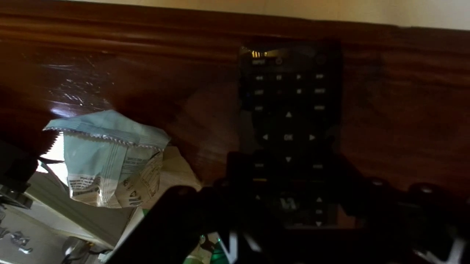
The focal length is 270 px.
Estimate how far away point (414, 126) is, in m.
0.18
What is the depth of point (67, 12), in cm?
18.6
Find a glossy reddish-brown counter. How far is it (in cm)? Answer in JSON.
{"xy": [397, 110], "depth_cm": 17.5}
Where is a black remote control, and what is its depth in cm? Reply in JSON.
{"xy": [288, 91], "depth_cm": 15.6}
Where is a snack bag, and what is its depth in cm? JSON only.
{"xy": [110, 161], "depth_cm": 20.4}
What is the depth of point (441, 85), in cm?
15.6
